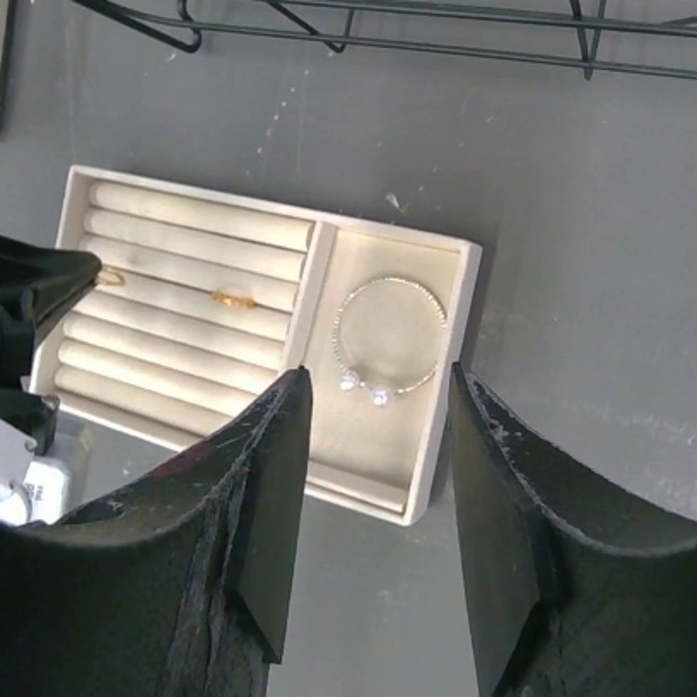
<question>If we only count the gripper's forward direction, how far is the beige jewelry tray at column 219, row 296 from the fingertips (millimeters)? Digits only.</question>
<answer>142</answer>
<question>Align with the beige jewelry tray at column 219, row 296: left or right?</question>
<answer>left</answer>
